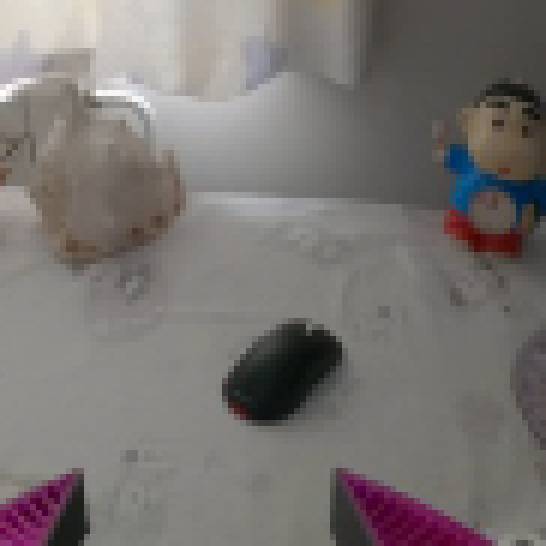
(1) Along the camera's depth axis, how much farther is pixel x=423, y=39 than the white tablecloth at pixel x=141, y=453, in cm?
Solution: approx. 44.0cm
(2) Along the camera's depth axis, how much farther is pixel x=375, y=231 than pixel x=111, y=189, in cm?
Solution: approx. 12.6cm
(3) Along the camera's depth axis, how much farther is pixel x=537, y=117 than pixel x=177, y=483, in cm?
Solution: approx. 17.4cm
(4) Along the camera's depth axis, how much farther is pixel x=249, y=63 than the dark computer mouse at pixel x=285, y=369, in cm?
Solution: approx. 30.7cm
